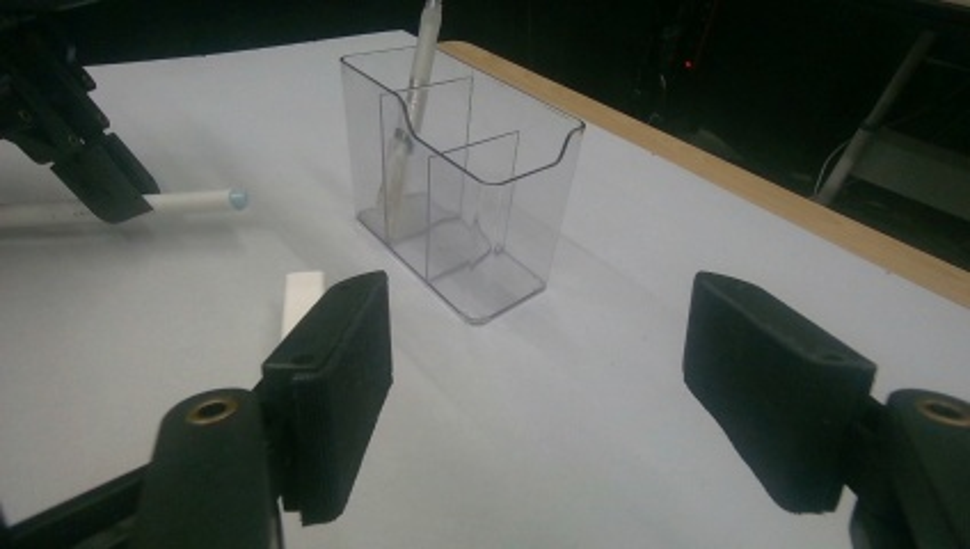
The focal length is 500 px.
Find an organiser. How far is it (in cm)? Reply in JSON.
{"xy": [463, 174], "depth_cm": 21.5}
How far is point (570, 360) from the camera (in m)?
0.254
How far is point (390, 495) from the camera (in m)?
0.191
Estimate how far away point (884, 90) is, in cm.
147.7
